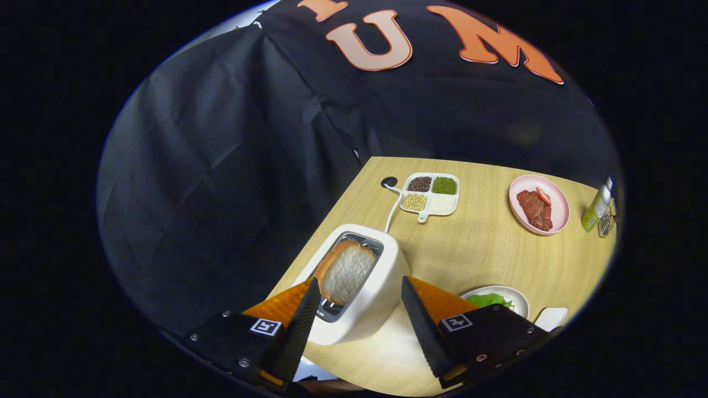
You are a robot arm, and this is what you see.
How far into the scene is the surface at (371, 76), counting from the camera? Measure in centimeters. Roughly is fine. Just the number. 55
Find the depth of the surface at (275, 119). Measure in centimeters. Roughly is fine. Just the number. 75
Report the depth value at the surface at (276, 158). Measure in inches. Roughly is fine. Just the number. 32
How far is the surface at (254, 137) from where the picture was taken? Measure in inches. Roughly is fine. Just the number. 27
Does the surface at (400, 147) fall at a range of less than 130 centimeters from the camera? yes
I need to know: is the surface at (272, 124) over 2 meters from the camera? no
